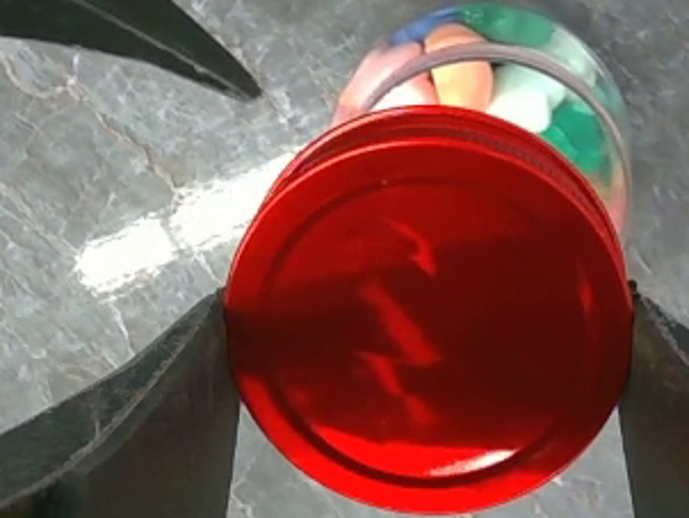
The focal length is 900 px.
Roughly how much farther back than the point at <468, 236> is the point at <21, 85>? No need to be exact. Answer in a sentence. Subtracting the depth of the point at <468, 236> from that of the point at <21, 85> gives 19 cm.
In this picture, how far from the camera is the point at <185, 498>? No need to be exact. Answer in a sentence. From the viewpoint of this photo, the point at <185, 498> is 12 cm away.
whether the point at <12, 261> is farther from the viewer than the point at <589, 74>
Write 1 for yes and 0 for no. 1
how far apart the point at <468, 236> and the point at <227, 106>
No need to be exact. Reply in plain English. Straight-line distance, the point at <468, 236> to the point at <227, 106>: 20 cm.
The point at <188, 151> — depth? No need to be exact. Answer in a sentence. From the viewpoint of this photo, the point at <188, 151> is 32 cm away.
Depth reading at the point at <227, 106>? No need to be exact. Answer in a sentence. Relative to the camera, the point at <227, 106> sits at a depth of 31 cm.
